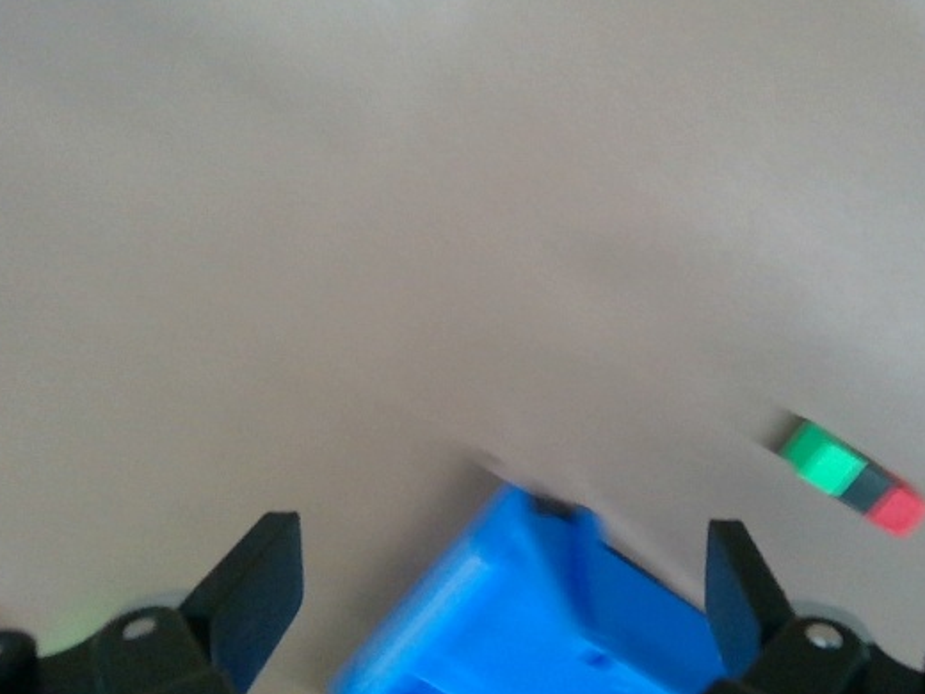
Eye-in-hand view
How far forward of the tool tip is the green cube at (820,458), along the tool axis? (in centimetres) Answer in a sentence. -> Measured along the approach axis, the fingertips are short of the green cube at (820,458) by 32.2 centimetres.
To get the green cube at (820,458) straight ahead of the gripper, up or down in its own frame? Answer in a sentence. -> To aim directly at the green cube at (820,458), the end effector must shift, in its own frame, down.
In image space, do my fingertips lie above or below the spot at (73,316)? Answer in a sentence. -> In the shot, the fingertips are below the spot at (73,316).
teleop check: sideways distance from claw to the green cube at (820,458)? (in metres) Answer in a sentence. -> For the fingers to line up with the green cube at (820,458), the hand should shift 0.205 metres right.
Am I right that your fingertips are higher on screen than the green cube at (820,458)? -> No.
